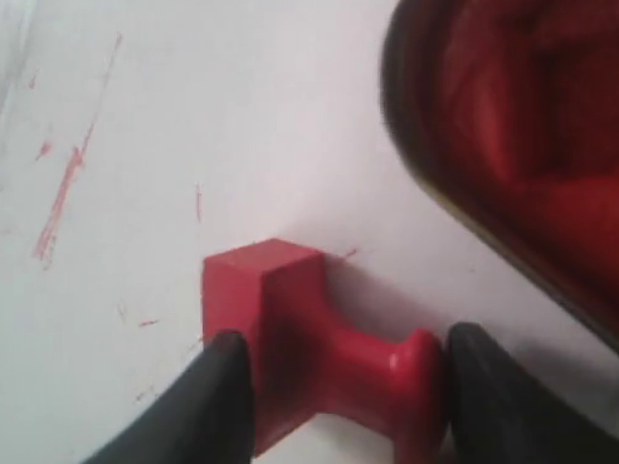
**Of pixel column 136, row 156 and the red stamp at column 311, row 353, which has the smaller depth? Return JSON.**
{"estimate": "red stamp at column 311, row 353"}

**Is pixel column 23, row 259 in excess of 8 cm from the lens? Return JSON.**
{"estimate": true}

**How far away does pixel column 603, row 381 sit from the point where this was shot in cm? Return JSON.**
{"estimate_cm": 11.6}

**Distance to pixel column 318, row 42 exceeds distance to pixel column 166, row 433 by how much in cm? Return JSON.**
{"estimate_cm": 4.7}

